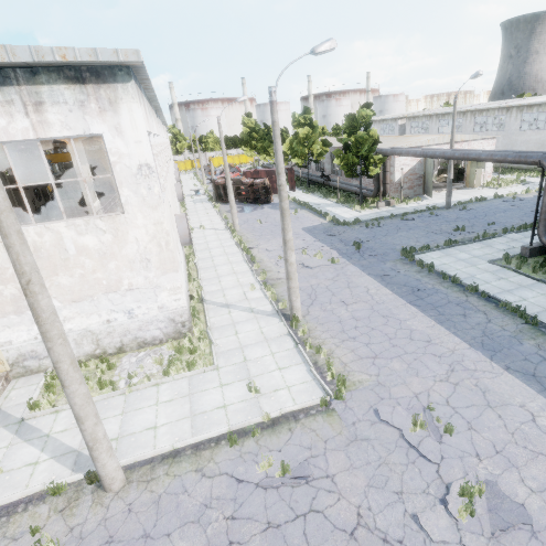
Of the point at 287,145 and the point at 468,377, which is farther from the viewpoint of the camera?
the point at 287,145

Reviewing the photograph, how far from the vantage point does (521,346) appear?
11.5 metres

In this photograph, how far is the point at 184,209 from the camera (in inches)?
1606

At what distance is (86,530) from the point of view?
8.02 metres

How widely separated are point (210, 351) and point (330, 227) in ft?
58.2

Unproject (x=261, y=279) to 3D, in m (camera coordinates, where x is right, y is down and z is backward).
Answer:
(-0.52, 0.36, -19.78)

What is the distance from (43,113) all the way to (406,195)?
32.4 m

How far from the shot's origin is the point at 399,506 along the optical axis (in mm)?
7301

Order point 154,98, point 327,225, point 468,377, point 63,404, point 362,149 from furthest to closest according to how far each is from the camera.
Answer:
point 362,149 > point 327,225 > point 154,98 > point 63,404 > point 468,377

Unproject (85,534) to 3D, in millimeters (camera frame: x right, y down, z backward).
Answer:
(-3964, 5594, -7936)

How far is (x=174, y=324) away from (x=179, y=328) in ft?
0.77

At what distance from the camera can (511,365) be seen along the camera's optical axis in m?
10.7

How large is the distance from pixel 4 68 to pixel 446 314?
1691 cm

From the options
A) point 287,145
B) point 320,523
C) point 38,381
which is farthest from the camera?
point 287,145

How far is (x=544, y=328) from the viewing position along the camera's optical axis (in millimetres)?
12254

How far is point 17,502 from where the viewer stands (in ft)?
29.4

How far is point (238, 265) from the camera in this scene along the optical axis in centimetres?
2254

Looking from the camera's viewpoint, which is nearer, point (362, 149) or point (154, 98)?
point (154, 98)

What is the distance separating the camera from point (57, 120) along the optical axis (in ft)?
37.8

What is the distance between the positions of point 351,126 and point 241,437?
28440 millimetres

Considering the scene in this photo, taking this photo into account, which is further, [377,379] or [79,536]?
[377,379]

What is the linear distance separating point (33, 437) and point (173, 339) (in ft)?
17.5

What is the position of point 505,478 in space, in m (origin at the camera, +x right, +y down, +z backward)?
(5.23, 4.59, -7.46)
